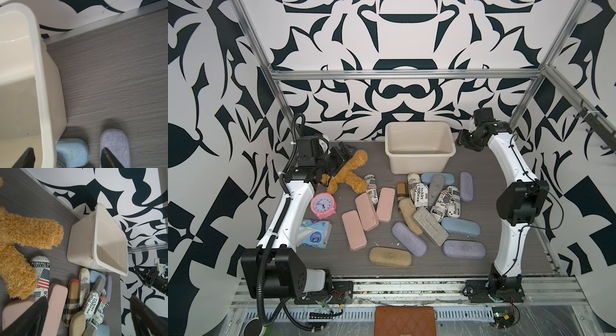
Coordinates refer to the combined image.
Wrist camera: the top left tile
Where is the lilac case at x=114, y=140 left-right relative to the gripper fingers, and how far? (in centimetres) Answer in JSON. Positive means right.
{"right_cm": 9.3}

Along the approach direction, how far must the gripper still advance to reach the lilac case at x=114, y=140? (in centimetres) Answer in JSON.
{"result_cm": 10.9}

